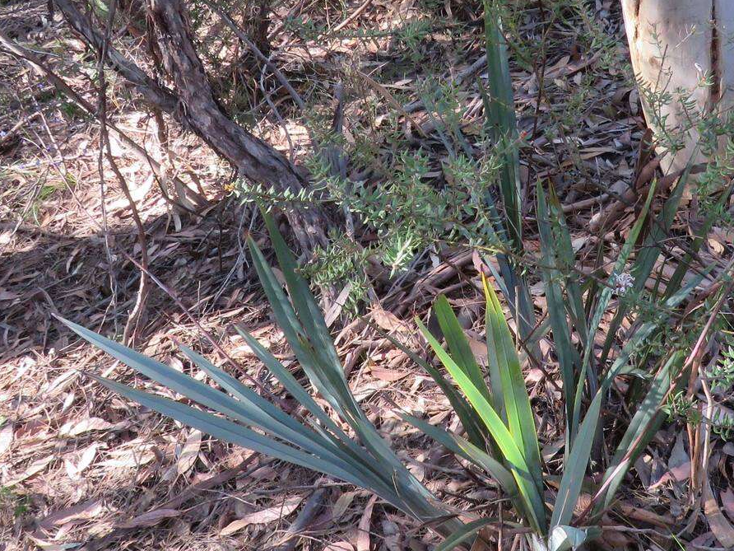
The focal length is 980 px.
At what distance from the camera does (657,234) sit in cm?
216

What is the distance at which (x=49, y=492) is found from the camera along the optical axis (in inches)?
114

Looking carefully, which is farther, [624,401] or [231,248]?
[231,248]

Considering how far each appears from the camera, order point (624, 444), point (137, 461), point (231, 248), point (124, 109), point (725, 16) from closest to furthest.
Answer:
point (624, 444) < point (725, 16) < point (137, 461) < point (231, 248) < point (124, 109)

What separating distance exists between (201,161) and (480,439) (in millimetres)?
2037

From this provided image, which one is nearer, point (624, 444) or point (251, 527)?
point (624, 444)

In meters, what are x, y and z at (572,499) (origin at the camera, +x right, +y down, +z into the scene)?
(0.41, 0.45, 1.95)

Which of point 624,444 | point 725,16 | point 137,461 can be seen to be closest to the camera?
point 624,444

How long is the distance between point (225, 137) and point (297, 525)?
4.01ft

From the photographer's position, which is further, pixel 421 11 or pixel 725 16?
pixel 421 11

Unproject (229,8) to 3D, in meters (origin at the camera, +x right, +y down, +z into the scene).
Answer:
(-0.52, -1.03, 3.81)

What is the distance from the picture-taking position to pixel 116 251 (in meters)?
3.66

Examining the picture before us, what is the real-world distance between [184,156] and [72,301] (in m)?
0.69

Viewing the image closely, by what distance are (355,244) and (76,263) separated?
6.01 feet

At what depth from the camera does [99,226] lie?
3.89 metres

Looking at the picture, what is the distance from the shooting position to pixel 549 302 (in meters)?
2.15

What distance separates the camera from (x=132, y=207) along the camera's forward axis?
120 inches

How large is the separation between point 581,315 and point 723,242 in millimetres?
602

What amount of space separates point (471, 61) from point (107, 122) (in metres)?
1.33

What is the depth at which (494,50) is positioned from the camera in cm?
236

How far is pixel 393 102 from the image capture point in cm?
285

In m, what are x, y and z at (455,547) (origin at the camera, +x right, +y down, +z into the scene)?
(0.20, 0.59, 2.17)

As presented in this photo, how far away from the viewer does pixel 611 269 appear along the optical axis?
2.38 m
